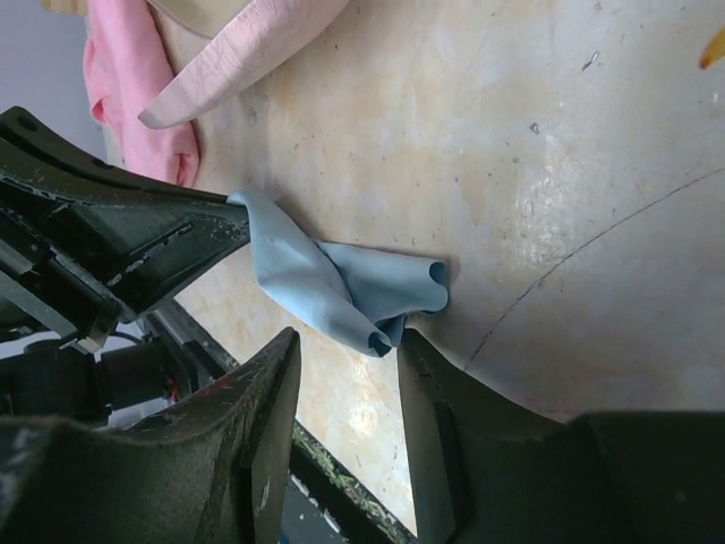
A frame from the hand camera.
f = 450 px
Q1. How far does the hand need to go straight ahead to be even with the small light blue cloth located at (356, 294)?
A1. 1.0 inches

